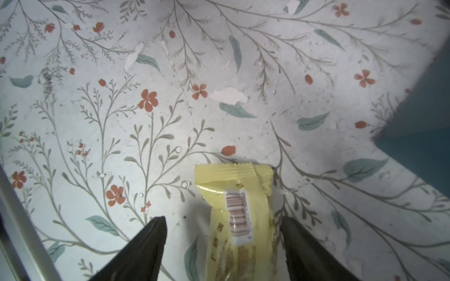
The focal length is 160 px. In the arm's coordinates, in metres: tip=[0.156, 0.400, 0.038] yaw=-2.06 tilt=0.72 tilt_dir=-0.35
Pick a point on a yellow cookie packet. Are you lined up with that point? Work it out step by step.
Yellow cookie packet: at (235, 186)
Where the gripper would land, going straight down: (224, 227)
Offset right in the image ≈ 0.007 m
Offset up in the image ≈ 0.022 m
Image right, in the arm's axes = (cos(yaw), sin(yaw)) = (cos(-2.06), sin(-2.06)) = (-0.470, -0.883)
Image up, in the arm's axes = (-sin(yaw), cos(yaw)) = (0.883, -0.470)
Move = offset right × image right + offset up × image up = 0.007 × (-0.470, -0.883) + 0.022 × (0.883, -0.470) = (0.016, -0.017) m
New position = tip + move = (0.156, 0.400) + (0.016, -0.017) = (0.172, 0.383) m
Distance to move = √(0.016² + (-0.017)²) = 0.023 m
Lined up (within 0.02 m)? 0.023 ≥ 0.02, so no
